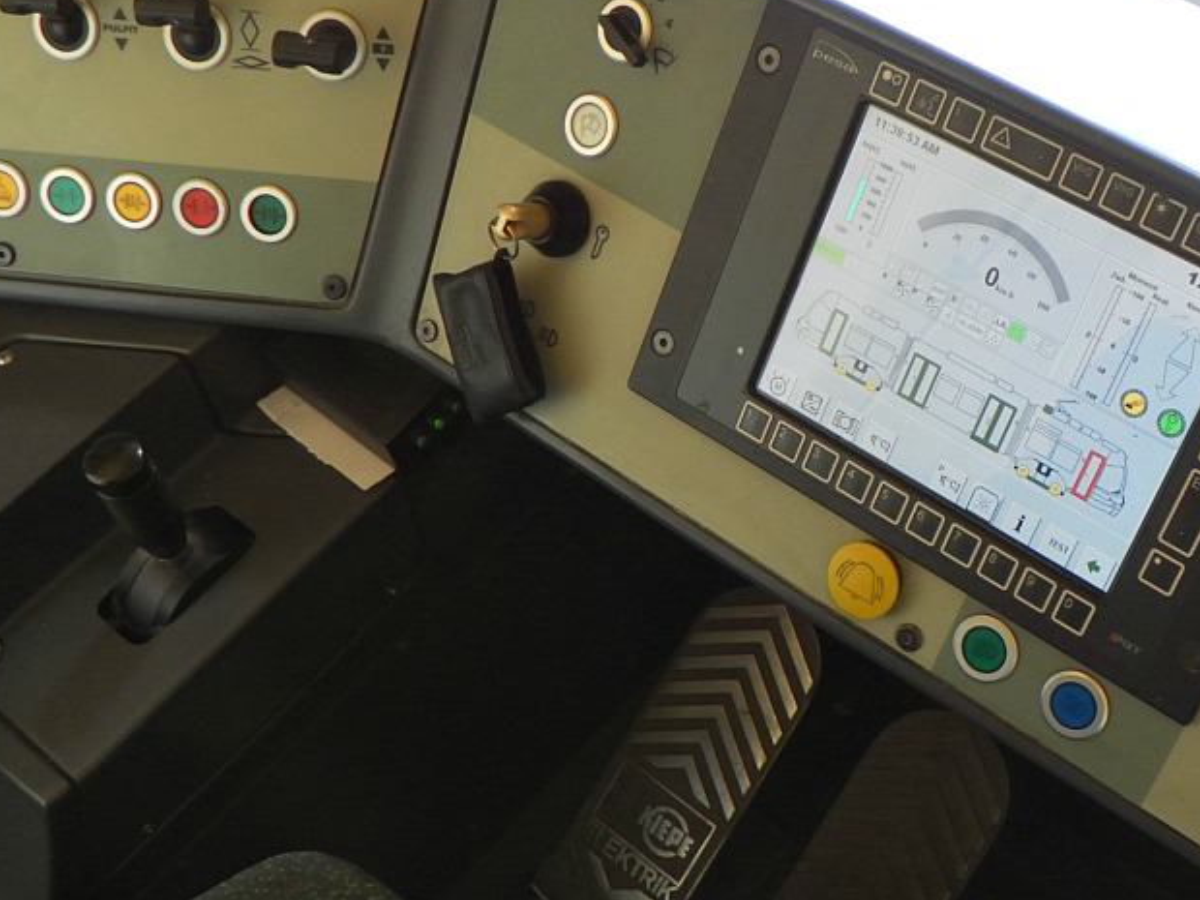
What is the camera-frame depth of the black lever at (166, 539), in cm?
94.7
